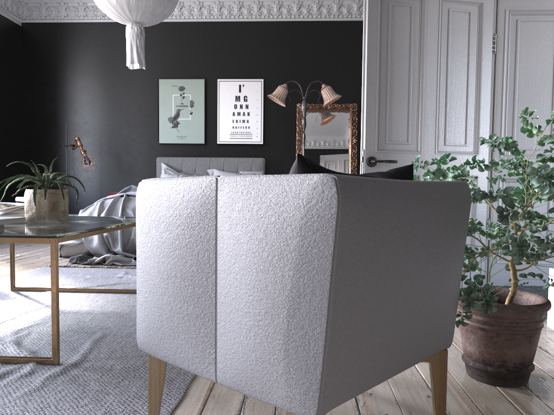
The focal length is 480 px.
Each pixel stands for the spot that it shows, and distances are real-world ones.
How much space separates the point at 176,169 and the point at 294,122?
208 centimetres

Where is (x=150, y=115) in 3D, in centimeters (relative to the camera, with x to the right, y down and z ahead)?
(-210, -169, 799)

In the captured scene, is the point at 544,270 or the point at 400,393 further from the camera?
the point at 544,270

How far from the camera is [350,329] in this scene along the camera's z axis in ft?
3.54

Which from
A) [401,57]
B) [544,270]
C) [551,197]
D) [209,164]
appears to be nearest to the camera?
[551,197]

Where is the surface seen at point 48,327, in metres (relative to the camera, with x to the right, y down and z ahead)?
(-1.24, 0.60, 2.61)

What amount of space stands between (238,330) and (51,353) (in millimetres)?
1422

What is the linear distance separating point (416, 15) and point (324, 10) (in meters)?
4.47

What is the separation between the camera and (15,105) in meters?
7.87

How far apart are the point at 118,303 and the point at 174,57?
5.76m

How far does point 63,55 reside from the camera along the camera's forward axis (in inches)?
315

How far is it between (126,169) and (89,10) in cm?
267

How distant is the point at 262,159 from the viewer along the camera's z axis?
7.78m

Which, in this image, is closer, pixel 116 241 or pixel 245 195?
pixel 245 195

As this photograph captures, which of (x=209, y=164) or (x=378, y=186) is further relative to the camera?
(x=209, y=164)

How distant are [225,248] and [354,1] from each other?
7479 mm

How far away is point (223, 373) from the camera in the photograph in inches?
49.1

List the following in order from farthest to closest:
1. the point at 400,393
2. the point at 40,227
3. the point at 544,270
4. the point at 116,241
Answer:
1. the point at 116,241
2. the point at 544,270
3. the point at 40,227
4. the point at 400,393

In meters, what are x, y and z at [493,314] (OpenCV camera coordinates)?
(0.83, 0.38, 1.85)

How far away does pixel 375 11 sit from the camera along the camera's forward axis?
352cm

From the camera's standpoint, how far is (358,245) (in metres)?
1.06

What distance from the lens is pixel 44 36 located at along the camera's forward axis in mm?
8004

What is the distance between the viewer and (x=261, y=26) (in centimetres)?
782
